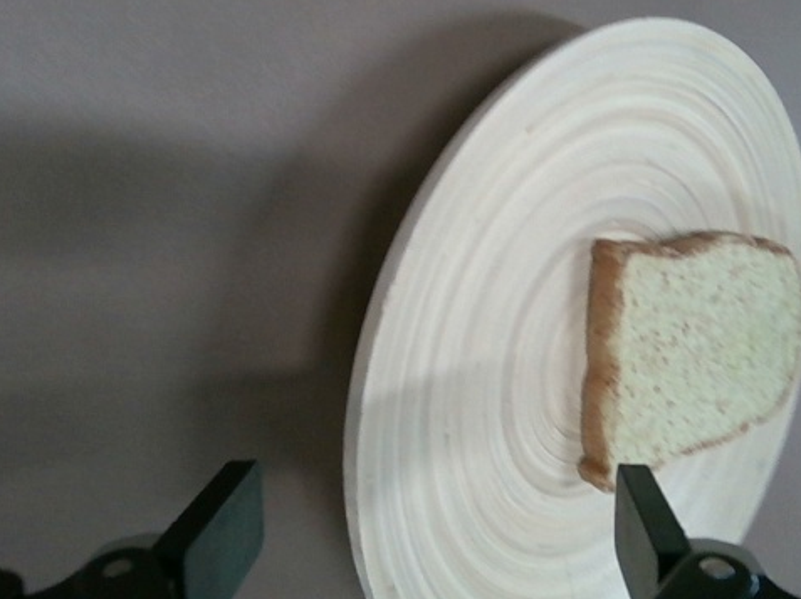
1. to point at the bread how must the gripper move in left right and up down
Round it.
5 inches right, then 0 inches up
2. The plate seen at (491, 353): how do the jaws need to move on all three axes to get there? Round it.
1 inch right, then 1 inch up, then 4 inches forward
3. Along the direction of approach, how far does the bread lie ahead of the tips? Round it.
6 inches
